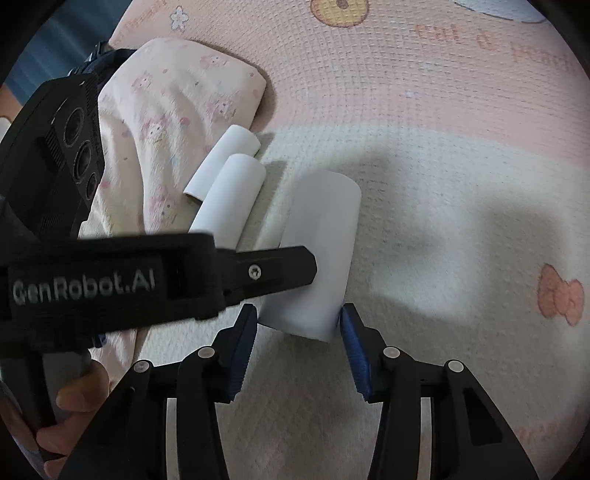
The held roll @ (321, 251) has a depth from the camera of 4.4 inches.
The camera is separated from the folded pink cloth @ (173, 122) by 8.1 inches.
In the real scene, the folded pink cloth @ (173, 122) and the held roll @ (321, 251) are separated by 9.1 inches, point to point.
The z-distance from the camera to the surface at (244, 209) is 7.0 inches.
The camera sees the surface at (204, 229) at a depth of 6.3 inches.
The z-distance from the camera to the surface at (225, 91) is 8.2 inches.
